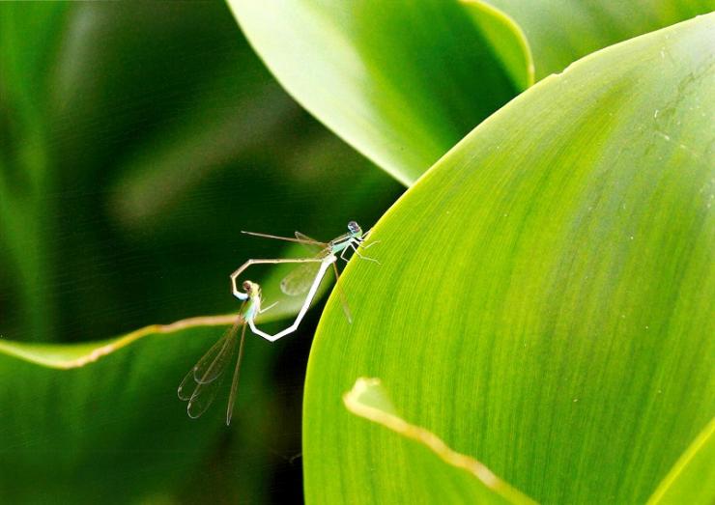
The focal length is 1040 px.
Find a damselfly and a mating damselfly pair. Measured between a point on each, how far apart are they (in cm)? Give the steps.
Damselfly: pixel (220, 359), depth ≈ 17.7 cm
Mating damselfly pair: pixel (251, 308), depth ≈ 17.6 cm
Difference across the image ≈ 1.0 cm
Depth difference = 17.7 - 17.6 = 0.1 cm
Distance = √(difference across the image² + depth difference²) = √(1.0² + 0.1²) = 1.0 cm
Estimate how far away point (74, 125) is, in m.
0.195
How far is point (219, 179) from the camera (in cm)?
19.8
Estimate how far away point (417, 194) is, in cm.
12.6
